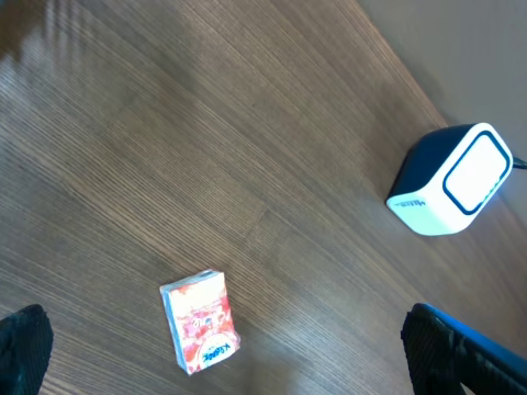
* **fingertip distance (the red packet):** 20.5 cm
